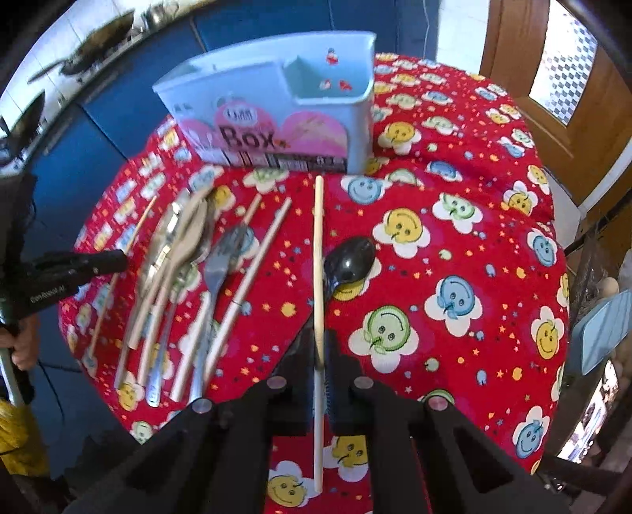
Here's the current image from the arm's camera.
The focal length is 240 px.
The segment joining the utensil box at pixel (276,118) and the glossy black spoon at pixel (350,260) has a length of 12 cm.
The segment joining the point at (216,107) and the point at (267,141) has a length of 5 cm.
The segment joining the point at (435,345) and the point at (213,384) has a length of 15 cm.
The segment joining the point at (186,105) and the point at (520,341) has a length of 32 cm.
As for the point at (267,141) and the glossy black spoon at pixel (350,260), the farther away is the point at (267,141).
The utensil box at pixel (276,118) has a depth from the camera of 15 cm.
